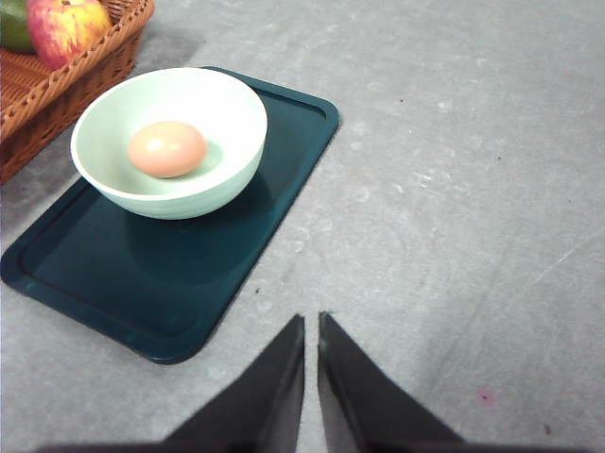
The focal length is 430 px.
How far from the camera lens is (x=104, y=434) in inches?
9.67

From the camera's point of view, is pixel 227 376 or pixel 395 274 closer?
pixel 227 376

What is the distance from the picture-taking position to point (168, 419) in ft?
0.822

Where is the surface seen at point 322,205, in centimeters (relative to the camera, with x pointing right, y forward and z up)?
(1.0, 34.1, 1.6)

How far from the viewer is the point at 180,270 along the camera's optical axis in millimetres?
302

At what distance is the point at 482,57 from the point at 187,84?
12.12 inches

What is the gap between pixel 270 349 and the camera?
0.100m

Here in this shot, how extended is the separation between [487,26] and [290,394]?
52.1cm

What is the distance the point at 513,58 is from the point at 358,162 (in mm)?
229

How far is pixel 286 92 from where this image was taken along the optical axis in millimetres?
407

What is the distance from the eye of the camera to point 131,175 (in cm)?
32.7

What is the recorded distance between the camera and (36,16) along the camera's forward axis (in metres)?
0.363

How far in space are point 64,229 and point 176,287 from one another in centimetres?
10.3

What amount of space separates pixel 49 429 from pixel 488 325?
0.276 meters

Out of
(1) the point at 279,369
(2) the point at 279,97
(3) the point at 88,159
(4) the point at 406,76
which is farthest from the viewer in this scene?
(4) the point at 406,76

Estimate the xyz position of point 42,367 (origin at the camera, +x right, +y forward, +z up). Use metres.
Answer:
(-0.167, 0.266, -0.088)

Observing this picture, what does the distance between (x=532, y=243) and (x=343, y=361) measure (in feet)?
0.917

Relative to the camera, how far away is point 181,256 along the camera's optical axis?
12.18 inches

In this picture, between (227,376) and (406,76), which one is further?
(406,76)

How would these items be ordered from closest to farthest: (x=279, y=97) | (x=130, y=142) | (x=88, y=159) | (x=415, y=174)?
(x=88, y=159) < (x=130, y=142) < (x=415, y=174) < (x=279, y=97)

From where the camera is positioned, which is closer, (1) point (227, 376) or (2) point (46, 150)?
(1) point (227, 376)

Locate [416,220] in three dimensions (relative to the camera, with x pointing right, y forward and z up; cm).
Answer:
(8.2, 33.3, 0.4)

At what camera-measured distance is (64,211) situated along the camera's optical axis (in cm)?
33.1
